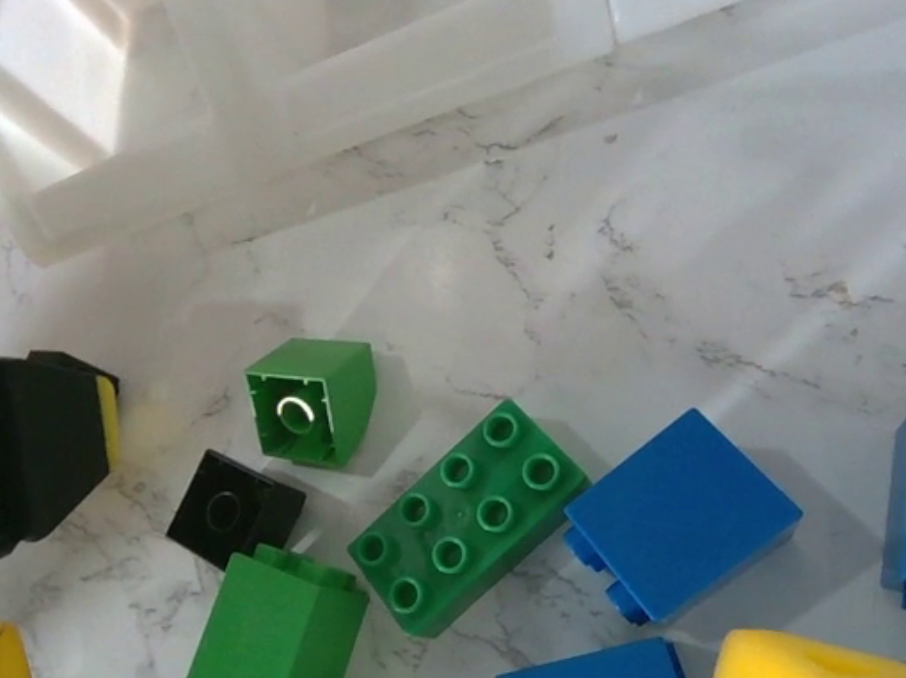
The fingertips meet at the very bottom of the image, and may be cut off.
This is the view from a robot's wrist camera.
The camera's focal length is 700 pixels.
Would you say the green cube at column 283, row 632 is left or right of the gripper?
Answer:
left
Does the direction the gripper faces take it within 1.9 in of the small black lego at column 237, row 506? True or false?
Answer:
false
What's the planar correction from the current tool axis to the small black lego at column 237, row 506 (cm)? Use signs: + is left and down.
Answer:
[4.3, 5.2]
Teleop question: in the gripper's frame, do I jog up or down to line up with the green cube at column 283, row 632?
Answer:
down
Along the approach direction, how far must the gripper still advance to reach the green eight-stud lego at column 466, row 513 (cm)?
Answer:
8.8
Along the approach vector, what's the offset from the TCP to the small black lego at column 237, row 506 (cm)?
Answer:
11.5
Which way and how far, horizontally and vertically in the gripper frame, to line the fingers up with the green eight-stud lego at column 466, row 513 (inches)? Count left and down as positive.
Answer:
[-1.0, 1.4]
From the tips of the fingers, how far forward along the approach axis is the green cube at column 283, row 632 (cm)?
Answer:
7.4
